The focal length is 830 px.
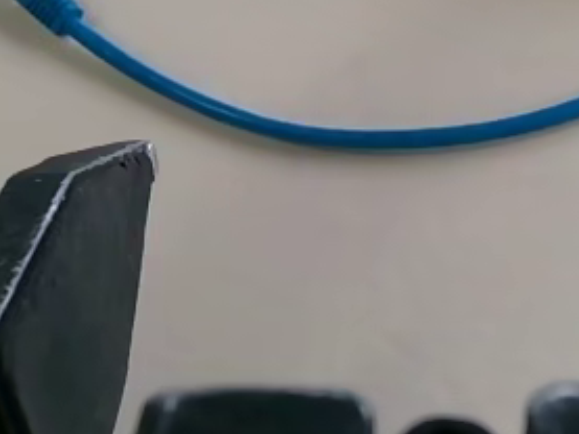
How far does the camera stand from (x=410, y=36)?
0.750ft

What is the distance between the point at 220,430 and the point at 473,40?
0.192 metres

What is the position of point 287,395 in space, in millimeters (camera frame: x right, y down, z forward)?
(0, 12, 57)

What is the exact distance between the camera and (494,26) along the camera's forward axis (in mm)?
229

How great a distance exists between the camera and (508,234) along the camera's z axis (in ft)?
0.649

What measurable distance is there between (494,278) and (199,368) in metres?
0.070

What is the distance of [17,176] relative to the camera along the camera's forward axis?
82mm

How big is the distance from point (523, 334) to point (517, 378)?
0.035 ft

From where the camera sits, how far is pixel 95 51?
0.225 m

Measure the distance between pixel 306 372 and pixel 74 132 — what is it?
88 mm

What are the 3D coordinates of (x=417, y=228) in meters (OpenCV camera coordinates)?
(0.031, 0.003, 0.200)

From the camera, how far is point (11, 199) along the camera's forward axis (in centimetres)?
7.8

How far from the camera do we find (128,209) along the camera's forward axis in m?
0.096

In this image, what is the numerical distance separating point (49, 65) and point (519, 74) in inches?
5.07

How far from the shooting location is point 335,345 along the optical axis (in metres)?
0.186

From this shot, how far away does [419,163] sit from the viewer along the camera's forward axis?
8.23 inches

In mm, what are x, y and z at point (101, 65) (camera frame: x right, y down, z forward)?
(-52, -42, 228)

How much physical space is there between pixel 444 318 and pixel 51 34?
0.439 ft
